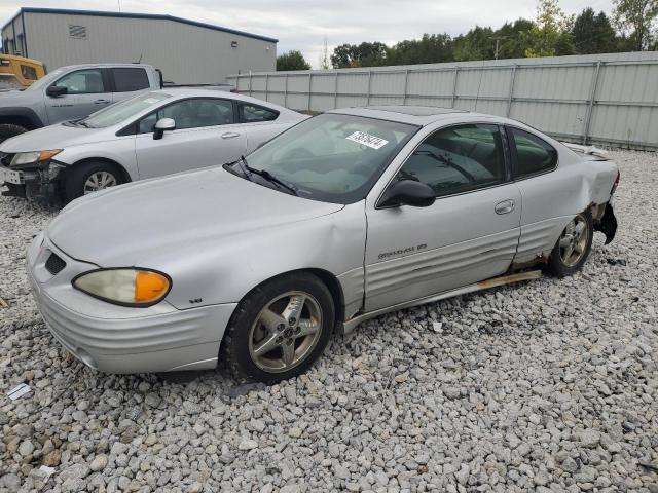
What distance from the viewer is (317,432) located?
2.65m

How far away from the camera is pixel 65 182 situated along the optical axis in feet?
19.3

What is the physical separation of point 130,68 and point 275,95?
685 inches

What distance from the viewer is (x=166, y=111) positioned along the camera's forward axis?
6.37 metres

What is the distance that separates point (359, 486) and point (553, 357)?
1716 mm

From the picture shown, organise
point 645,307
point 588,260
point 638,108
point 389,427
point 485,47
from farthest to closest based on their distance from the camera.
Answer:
point 485,47 > point 638,108 > point 588,260 > point 645,307 > point 389,427

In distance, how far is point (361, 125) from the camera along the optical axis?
12.3 feet

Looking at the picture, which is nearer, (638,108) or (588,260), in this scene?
(588,260)

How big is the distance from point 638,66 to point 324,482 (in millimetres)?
13645

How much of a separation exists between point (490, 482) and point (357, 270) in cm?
127

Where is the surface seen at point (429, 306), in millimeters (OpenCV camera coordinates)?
(746, 448, 3951)

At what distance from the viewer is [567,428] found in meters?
2.73

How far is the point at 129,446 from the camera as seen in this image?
2.50 metres

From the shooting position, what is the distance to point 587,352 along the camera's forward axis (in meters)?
3.45

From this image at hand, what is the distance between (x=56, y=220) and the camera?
3.21 m

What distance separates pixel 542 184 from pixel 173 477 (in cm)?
322

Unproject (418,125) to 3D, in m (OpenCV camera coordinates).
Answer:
(0.60, -0.80, 3.51)

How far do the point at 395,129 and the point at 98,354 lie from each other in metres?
2.25

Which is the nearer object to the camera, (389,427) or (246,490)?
(246,490)

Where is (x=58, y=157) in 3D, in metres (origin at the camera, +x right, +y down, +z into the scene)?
(-2.97, -0.97, 5.81)

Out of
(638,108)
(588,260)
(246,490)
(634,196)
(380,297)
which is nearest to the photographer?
(246,490)

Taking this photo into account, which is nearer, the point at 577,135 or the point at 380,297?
the point at 380,297

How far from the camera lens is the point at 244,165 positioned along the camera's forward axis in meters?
3.81
